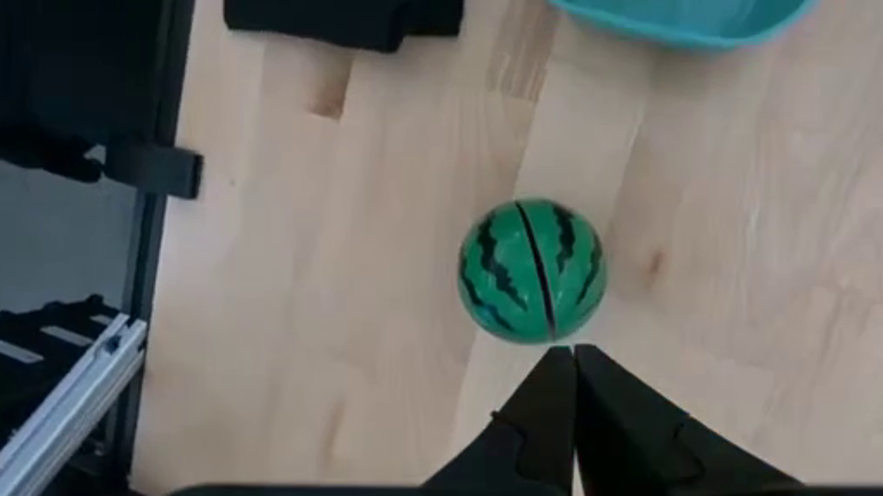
Which of the striped watermelon ball or the teal tupperware would come nearer the other if slid leftward in the camera's view?
A) the teal tupperware B) the striped watermelon ball
A

Which of the striped watermelon ball or the teal tupperware does not have the other one to its left, from the camera's view?
A) the striped watermelon ball B) the teal tupperware
A

